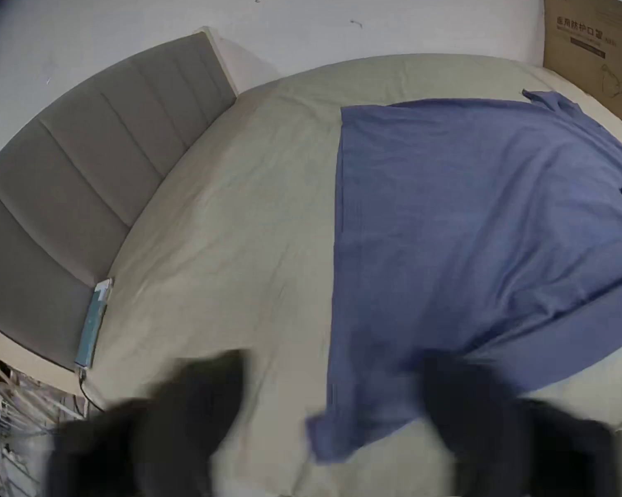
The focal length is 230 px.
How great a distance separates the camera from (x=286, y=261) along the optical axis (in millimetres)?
233

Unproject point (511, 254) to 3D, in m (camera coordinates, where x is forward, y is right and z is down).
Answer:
(0.153, 0.172, 0.004)

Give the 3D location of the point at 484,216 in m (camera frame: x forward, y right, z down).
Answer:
(0.182, 0.164, -0.032)

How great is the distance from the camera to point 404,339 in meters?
0.153

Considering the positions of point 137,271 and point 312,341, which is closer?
point 312,341

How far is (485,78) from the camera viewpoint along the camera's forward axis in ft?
1.331

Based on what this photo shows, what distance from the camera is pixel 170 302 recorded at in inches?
9.86

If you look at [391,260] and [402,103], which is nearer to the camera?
[391,260]

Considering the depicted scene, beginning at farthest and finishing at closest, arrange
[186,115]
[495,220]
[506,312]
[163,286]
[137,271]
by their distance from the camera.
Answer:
[186,115], [137,271], [163,286], [495,220], [506,312]

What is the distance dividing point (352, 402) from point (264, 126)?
528mm

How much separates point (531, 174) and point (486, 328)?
0.675 feet

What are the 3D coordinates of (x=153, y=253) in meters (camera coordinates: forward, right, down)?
(0.327, -0.254, 0.007)

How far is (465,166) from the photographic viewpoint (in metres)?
0.227

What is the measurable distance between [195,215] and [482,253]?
378 millimetres

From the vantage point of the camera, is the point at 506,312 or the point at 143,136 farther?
the point at 143,136

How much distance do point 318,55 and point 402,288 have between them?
40.39 inches

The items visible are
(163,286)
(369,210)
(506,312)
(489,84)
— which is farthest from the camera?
(489,84)

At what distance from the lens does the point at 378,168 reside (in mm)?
272

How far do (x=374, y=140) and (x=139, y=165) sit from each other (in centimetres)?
52.6

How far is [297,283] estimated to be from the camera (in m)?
0.215

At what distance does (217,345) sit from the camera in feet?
0.653

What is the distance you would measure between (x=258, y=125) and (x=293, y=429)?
0.568 meters

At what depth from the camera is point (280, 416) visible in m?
0.149
